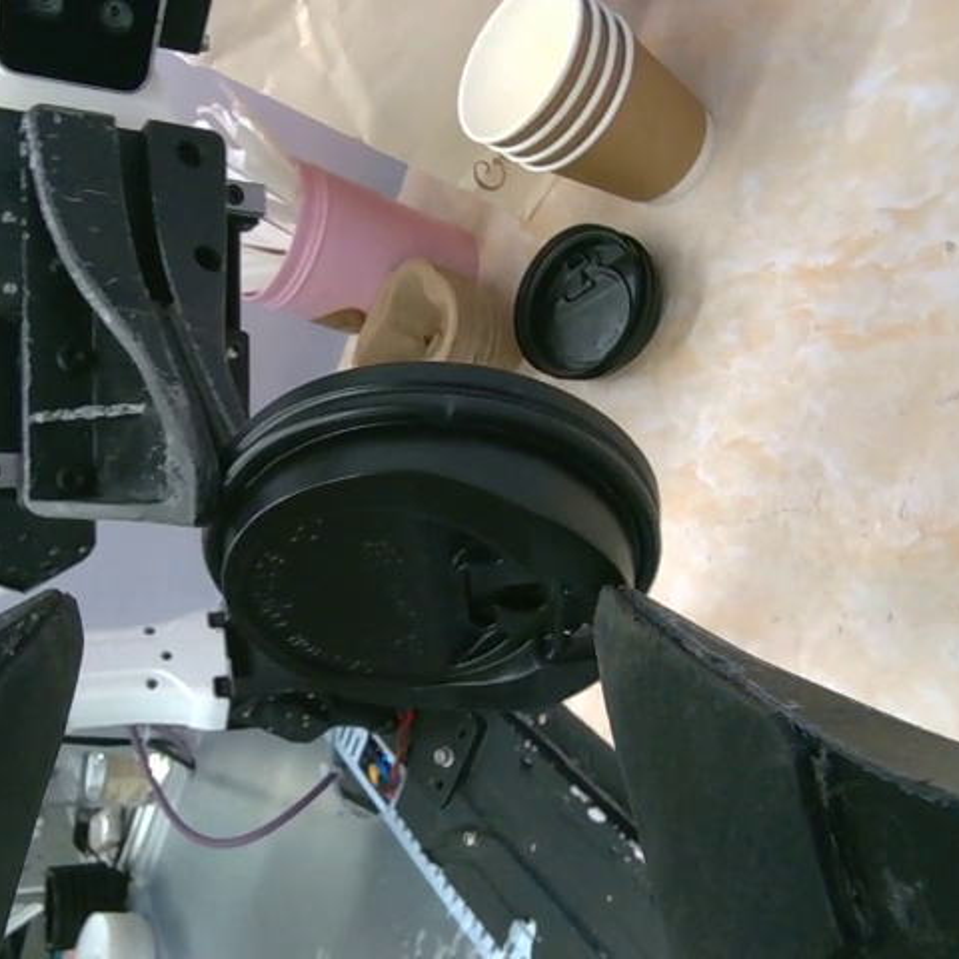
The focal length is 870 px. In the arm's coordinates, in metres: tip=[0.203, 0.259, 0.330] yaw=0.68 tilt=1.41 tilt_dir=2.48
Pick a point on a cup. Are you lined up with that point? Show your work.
Cup: at (532, 40)
Spot straight below the gripper: (482, 633)
Error right in the image ≈ -0.082 m, ignoring height (the point only appears right of the landing spot because of the viewpoint)
Error up in the image ≈ 0.348 m
Image right, in the arm's axes = (cos(yaw), sin(yaw)) = (cos(0.68), sin(0.68)) = (0.778, 0.629)
Image up, in the arm's axes = (-sin(yaw), cos(yaw)) = (-0.629, 0.778)
Move = error right · image right + error up · image up = -0.082 · (0.778, 0.629) + 0.348 · (-0.629, 0.778) = (-0.283, 0.219) m
New position = tip + move = (0.203, 0.259) + (-0.283, 0.219) = (-0.080, 0.478) m
Length of the move = √((-0.283)² + 0.219²) = 0.358 m
Lined up (within 0.02 m)? 0.358 ≥ 0.02, so no
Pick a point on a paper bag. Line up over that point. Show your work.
Paper bag: at (356, 60)
Spot straight below the gripper: (482, 633)
Error right in the image ≈ -0.175 m
Error up in the image ≈ 0.392 m
Image right, in the arm's axes = (cos(yaw), sin(yaw)) = (cos(0.68), sin(0.68)) = (0.778, 0.629)
Image up, in the arm's axes = (-sin(yaw), cos(yaw)) = (-0.629, 0.778)
Move = error right · image right + error up · image up = -0.175 · (0.778, 0.629) + 0.392 · (-0.629, 0.778) = (-0.383, 0.195) m
New position = tip + move = (0.203, 0.259) + (-0.383, 0.195) = (-0.180, 0.454) m
Length of the move = √((-0.383)² + 0.195²) = 0.430 m
Lined up before moving (within 0.02 m)? 0.430 ≥ 0.02, so no
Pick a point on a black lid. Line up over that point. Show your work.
Black lid: at (592, 294)
Spot straight below the gripper: (482, 633)
Error right in the image ≈ -0.150 m, ignoring height (the point only appears right of the landing spot because of the viewpoint)
Error up in the image ≈ 0.277 m
Image right, in the arm's axes = (cos(yaw), sin(yaw)) = (cos(0.68), sin(0.68)) = (0.778, 0.629)
Image up, in the arm's axes = (-sin(yaw), cos(yaw)) = (-0.629, 0.778)
Move = error right · image right + error up · image up = -0.150 · (0.778, 0.629) + 0.277 · (-0.629, 0.778) = (-0.291, 0.121) m
New position = tip + move = (0.203, 0.259) + (-0.291, 0.121) = (-0.088, 0.380) m
Length of the move = √((-0.291)² + 0.121²) = 0.315 m
Lined up before moving (within 0.02 m)? 0.315 ≥ 0.02, so no
